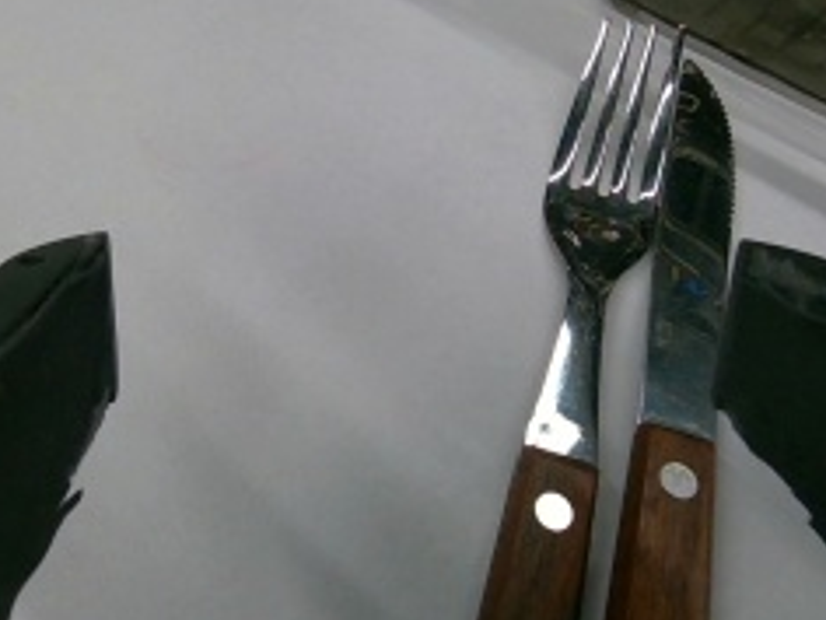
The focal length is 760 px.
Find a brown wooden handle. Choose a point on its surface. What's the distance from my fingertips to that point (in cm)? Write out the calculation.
Where the fingertips would meet: pixel (398, 261), depth ≈ 11.2 cm
Brown wooden handle: pixel (544, 544), depth ≈ 11.7 cm
Forward = object depth - fingertip depth = 11.7 - 11.2 = 0.5 cm
Right of the fingertips ≈ 2.3 cm
Down from the fingertips ≈ 4.4 cm
Total distance = √(forward² + right² + down²) = √(0.5² + 2.3² + 4.4²) = 5.0 cm
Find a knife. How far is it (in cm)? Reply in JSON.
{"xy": [663, 558], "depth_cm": 11.5}
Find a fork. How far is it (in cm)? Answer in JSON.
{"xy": [603, 176], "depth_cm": 17.1}
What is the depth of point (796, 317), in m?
0.083
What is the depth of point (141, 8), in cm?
21.6
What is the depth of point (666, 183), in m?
0.167
